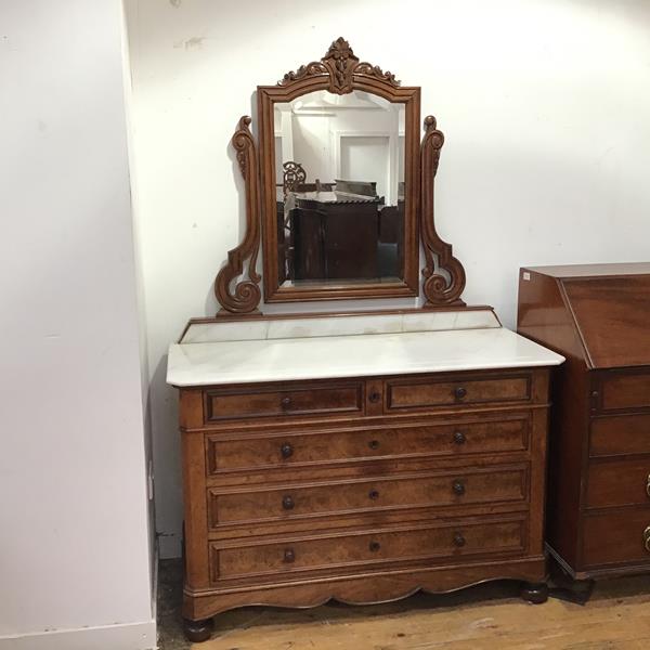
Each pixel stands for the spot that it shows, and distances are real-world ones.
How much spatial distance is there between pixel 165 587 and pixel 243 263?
3.81 ft

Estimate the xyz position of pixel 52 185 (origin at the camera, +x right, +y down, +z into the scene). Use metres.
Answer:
(-0.72, -0.37, 1.95)

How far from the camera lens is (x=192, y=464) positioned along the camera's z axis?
2158 mm

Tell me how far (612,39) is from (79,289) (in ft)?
6.94

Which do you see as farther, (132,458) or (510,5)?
(510,5)

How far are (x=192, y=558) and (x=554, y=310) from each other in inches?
55.2

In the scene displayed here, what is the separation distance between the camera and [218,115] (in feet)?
8.28

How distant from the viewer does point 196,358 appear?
237 centimetres

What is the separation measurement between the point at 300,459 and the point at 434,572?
0.59 metres

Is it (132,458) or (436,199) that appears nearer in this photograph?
(132,458)

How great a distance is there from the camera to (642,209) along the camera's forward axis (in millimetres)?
2895

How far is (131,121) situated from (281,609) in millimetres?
1657

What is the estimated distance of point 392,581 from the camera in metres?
2.33

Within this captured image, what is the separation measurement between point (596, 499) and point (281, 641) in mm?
1079

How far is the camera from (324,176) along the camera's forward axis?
101 inches

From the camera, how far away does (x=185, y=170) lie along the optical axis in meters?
2.54

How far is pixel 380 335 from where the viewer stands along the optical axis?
2.69m

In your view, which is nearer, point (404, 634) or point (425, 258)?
point (404, 634)

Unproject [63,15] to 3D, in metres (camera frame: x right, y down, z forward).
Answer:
(-0.67, -0.79, 1.88)

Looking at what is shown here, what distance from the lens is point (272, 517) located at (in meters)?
2.23

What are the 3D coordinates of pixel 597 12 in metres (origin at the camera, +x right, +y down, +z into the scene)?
(1.00, -1.15, 2.70)
